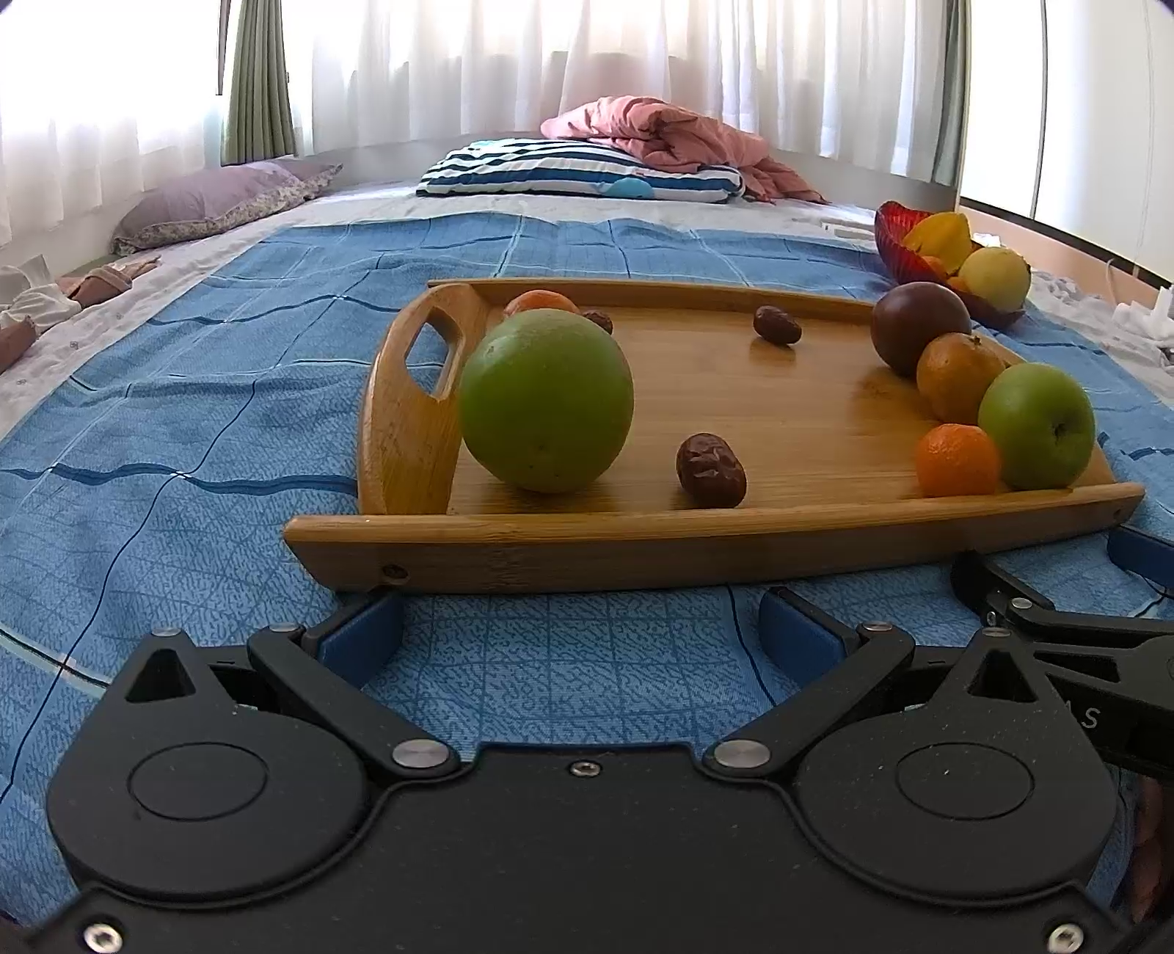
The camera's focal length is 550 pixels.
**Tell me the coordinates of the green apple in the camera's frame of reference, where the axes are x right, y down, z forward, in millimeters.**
(190, -15, 172)

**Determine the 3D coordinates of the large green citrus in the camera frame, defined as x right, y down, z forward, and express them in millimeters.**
(-11, -18, 160)

